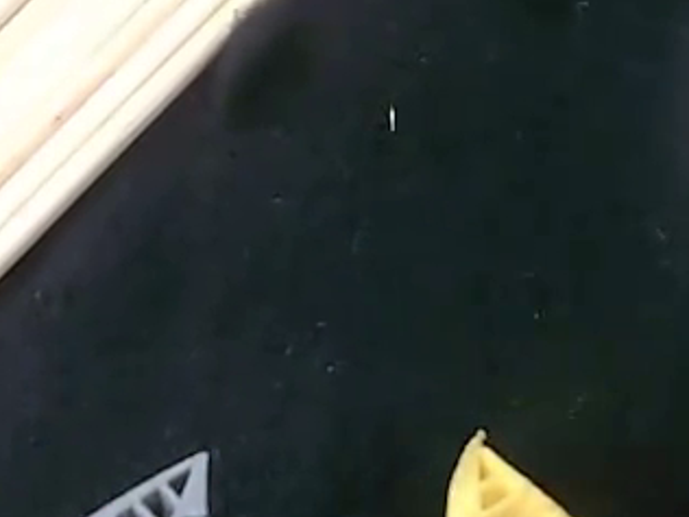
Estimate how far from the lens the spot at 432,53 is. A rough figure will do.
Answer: 0.18m
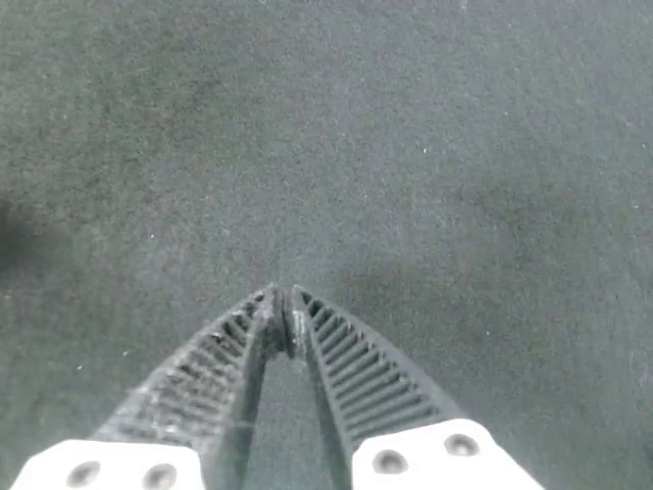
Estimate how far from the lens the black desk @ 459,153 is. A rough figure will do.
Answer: 0.20m
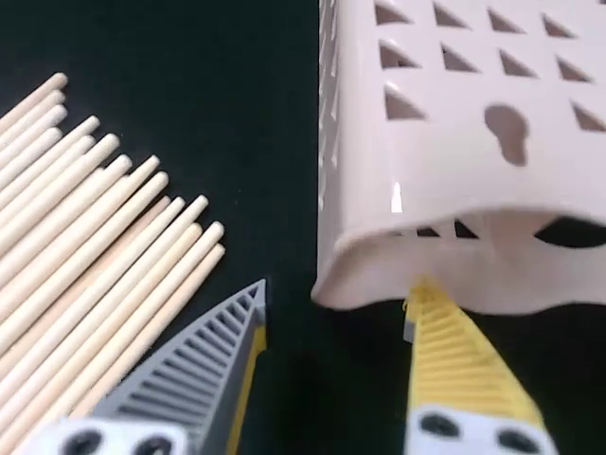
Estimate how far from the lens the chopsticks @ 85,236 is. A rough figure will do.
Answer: 0.16m
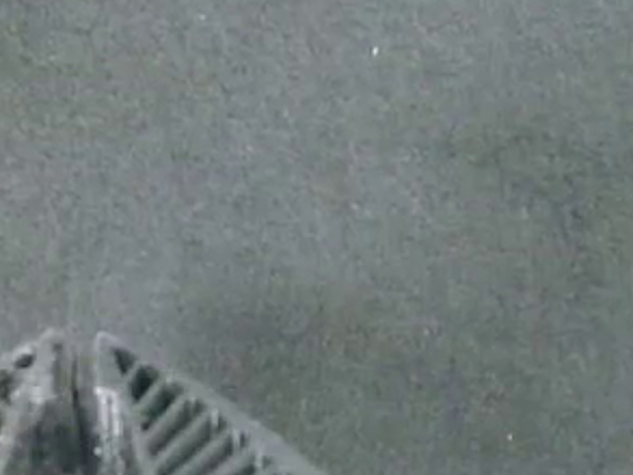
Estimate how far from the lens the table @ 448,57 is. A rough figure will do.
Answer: 0.21m
